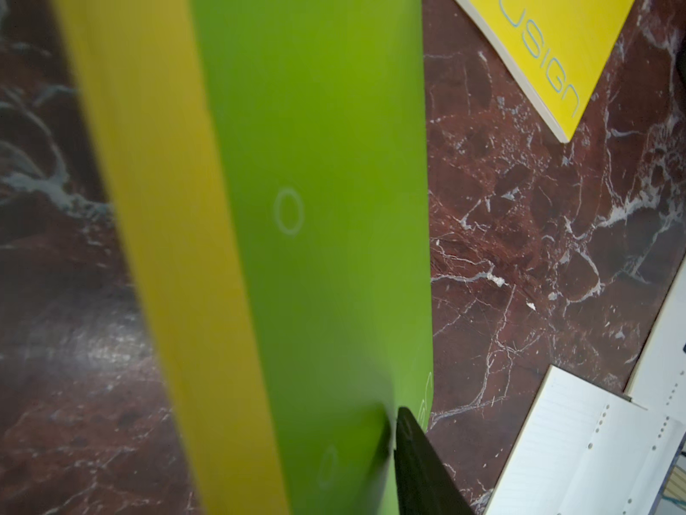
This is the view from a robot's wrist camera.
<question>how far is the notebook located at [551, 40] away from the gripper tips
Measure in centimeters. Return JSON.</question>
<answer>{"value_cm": 22.9}</answer>
